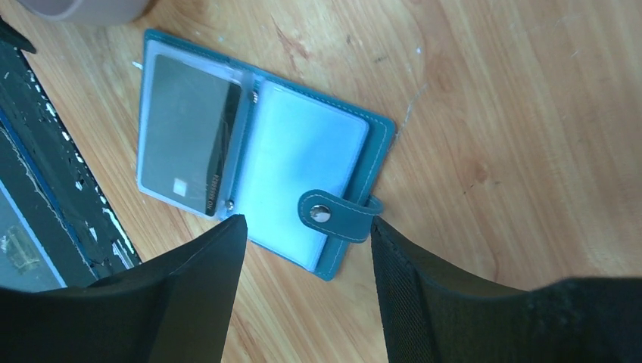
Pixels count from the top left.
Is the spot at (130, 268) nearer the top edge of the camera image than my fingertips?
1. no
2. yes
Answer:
1. no
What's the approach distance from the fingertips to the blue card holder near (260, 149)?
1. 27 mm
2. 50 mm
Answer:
2. 50 mm
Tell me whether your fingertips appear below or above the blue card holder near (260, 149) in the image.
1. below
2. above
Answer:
1. below
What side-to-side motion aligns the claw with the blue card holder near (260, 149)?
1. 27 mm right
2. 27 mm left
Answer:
2. 27 mm left
